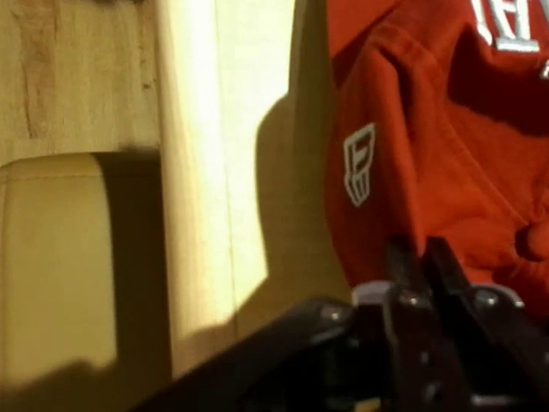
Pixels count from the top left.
The z-distance from the camera to the crown at (468,188) is 0.189 meters.
Comparing how far the spot at (203,39) and the button at (544,240) are from the camera, the farther is the spot at (203,39).
Along the camera's viewing axis, the red cap at (544,142) is 0.192 meters out.
Between the spot at (155,217) and the spot at (281,65), the nearer to the camera turns out to be the spot at (281,65).
The straight-line distance between the button at (544,240) and the crown at (468,188) is 0.033 meters.
